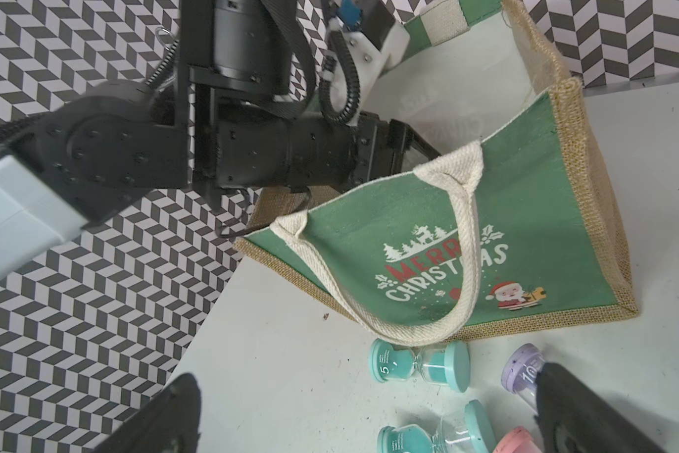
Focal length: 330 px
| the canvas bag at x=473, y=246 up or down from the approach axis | Down. |
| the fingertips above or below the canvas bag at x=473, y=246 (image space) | Below. |
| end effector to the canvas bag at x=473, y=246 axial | 4.5 inches. |
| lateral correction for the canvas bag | Right. |
